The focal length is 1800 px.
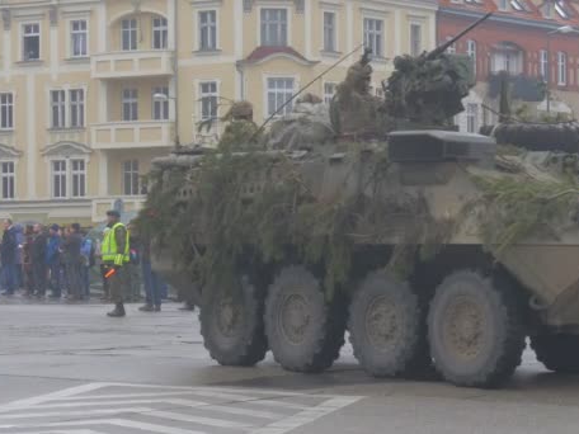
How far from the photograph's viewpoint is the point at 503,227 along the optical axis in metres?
13.6

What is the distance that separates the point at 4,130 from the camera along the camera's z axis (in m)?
68.7

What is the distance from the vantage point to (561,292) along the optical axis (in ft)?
44.1

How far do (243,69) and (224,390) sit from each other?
163 ft

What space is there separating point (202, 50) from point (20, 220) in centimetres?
1014

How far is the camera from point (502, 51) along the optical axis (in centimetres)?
7204

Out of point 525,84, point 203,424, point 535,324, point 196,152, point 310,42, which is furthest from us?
point 310,42

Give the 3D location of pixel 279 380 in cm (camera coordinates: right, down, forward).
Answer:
(-8, 139, 1536)

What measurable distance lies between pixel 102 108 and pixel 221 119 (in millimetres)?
50446

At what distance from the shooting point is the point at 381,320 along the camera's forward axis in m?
15.1

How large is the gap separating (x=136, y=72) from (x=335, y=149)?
50127mm

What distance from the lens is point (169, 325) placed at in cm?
2341

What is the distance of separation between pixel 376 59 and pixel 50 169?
51.1 feet

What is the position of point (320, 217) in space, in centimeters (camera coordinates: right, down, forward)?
(26, 1, 1519)

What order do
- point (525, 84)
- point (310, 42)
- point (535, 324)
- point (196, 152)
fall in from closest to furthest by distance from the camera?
point (535, 324) → point (196, 152) → point (525, 84) → point (310, 42)

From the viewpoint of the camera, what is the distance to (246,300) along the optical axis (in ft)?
54.3

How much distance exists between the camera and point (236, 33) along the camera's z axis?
63.8m

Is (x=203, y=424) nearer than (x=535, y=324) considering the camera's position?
Yes

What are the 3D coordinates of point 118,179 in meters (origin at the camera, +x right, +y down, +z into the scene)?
(-6.40, -1.40, 67.51)

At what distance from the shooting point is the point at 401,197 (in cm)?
1466

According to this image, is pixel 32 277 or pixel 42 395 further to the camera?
pixel 32 277

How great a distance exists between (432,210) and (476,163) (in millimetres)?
522

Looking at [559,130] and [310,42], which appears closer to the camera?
[559,130]
